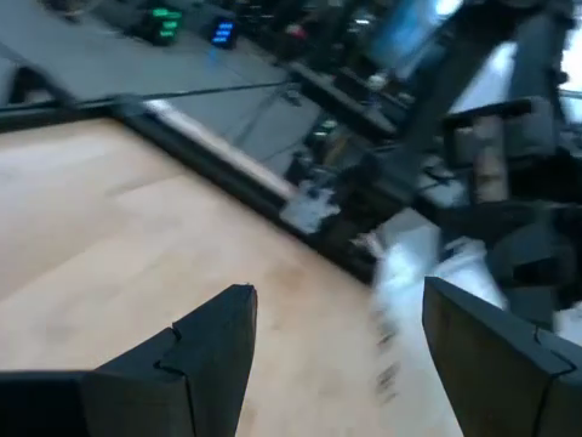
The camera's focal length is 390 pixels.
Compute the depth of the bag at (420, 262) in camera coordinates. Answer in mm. 201
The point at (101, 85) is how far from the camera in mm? 2749
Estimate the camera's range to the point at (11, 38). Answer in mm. 2603
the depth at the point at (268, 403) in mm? 301
